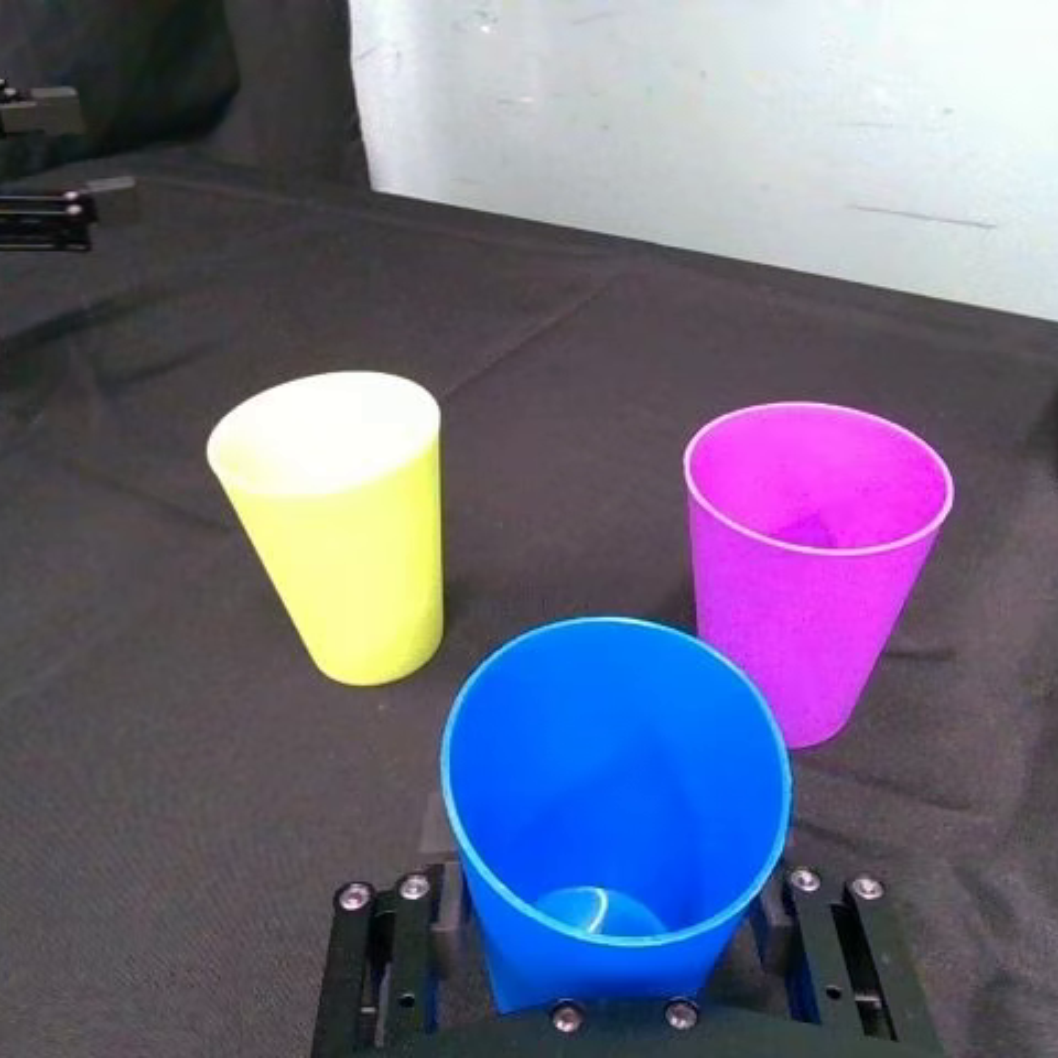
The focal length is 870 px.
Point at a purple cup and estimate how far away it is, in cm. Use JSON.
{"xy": [818, 501], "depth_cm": 25.0}
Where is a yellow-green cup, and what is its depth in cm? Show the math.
Location: (325, 461)
Endpoints: (295, 380), (435, 647)
Size in pixels = √((435 − 295)² + (647 − 380)²) = 301 px
Physical size ≈ 9.4 cm
Distance from the camera = focal length × physical size / size in pixels = 870 × 9.4 / 301 = 27.2 cm
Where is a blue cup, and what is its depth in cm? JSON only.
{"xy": [618, 776], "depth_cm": 18.2}
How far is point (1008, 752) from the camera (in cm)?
24.3
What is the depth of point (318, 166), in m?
0.877
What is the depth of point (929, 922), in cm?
20.7
